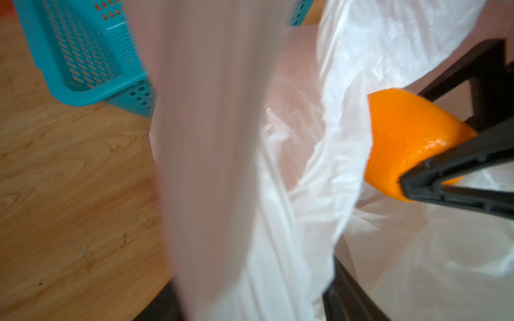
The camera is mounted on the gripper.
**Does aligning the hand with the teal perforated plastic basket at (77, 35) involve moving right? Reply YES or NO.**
NO

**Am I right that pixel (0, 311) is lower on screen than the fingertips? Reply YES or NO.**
YES.

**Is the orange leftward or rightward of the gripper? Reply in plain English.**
The side of the gripper that the orange is on is the right.

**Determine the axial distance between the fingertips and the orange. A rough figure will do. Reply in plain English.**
The axial distance from the jaws to the orange is 2 cm.

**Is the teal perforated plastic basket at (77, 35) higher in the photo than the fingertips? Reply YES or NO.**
YES.

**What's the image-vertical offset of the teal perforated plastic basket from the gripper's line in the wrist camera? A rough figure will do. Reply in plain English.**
The gripper's vertical error to the teal perforated plastic basket, expressed in its own frame, is 11 cm up.

